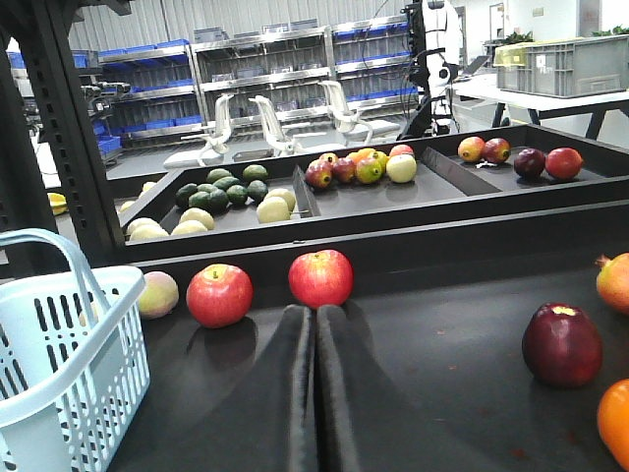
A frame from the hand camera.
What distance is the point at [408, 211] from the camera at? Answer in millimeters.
927 millimeters
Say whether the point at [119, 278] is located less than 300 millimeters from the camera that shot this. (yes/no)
no
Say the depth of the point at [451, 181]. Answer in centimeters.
130.5 centimeters
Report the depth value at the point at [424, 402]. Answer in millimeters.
523 millimeters
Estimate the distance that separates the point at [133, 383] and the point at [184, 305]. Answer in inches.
10.7 inches
